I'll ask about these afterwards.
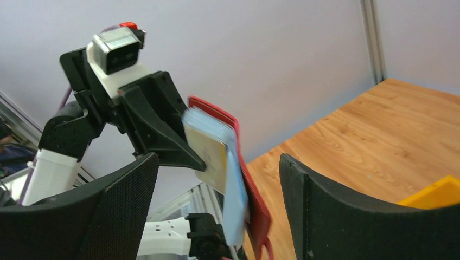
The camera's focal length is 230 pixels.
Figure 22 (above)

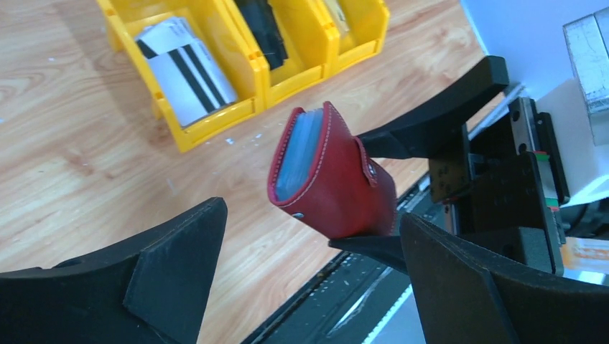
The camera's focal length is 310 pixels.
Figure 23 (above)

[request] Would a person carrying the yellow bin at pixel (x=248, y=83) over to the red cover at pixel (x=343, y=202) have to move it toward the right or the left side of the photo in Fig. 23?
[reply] right
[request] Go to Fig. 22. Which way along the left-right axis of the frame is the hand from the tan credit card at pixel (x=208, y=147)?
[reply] right
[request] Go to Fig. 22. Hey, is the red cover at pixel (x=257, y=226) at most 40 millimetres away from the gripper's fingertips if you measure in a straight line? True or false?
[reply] false
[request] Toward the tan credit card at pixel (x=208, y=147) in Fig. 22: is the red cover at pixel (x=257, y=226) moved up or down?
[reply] up
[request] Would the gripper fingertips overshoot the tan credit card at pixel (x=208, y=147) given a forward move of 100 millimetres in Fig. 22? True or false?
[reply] true
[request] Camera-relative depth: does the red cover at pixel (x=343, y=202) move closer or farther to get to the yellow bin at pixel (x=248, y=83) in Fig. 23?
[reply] farther
